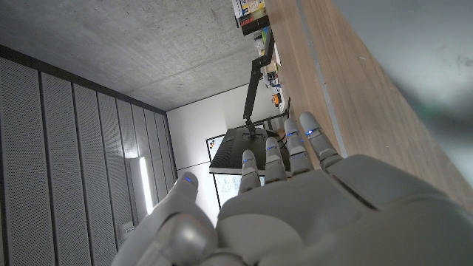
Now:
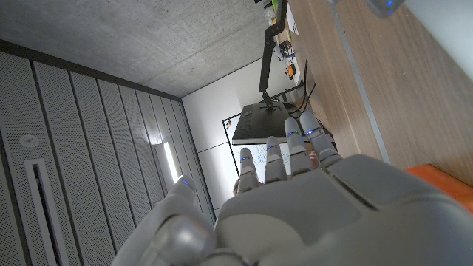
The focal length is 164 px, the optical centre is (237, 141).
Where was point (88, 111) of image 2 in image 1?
[55, 117]
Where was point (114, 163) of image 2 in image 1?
[76, 177]
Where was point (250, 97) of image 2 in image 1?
[235, 121]
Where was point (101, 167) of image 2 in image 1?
[60, 180]
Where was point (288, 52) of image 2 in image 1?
[275, 81]
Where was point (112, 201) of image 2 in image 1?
[66, 221]
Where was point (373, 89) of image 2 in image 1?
[351, 149]
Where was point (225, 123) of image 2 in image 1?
[208, 142]
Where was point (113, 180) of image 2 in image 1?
[72, 196]
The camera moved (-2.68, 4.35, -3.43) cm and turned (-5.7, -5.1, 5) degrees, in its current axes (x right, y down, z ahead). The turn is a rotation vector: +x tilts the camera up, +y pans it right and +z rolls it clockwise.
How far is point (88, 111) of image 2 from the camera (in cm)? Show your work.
Same point in image 1: (55, 117)
Lens distortion: small
Corrected for the turn = (55, 117) rotated by (5.7, 5.1, -5) degrees = (81, 117)
Parallax in x = 81 - 88 = -7 px, too small to triangulate
Estimated depth ≈ 133.5 cm
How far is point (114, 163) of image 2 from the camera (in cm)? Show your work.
Same point in image 1: (76, 177)
Lens distortion: small
Corrected for the turn = (76, 177) rotated by (5.7, 5.1, -5) degrees = (108, 170)
Parallax in y = 170 - 163 = 7 px, too small to triangulate
Estimated depth ≈ 140.0 cm
